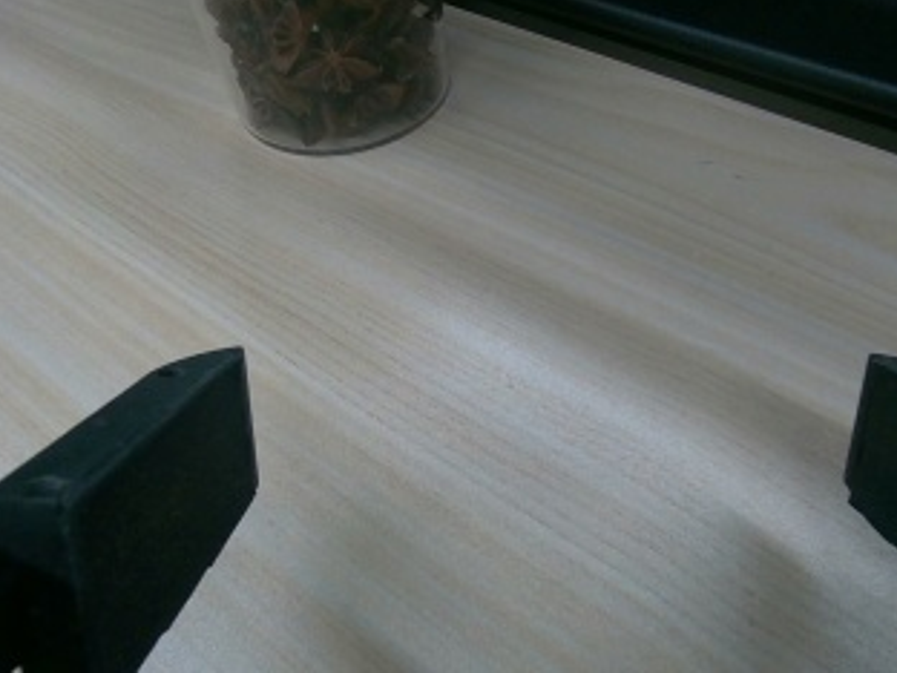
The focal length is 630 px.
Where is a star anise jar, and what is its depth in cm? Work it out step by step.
Position in the image: (332, 47)
Edges: (228, 67), (444, 67)
Span in pixels = 444 − 228 = 216 px
Real span ≈ 5.7 cm
Depth = focal length × real span ÷ span in pixels = 630 × 5.7 ÷ 216 = 16.6 cm
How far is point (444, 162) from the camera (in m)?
0.169
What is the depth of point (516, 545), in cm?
10.8
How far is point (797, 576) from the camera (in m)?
0.103
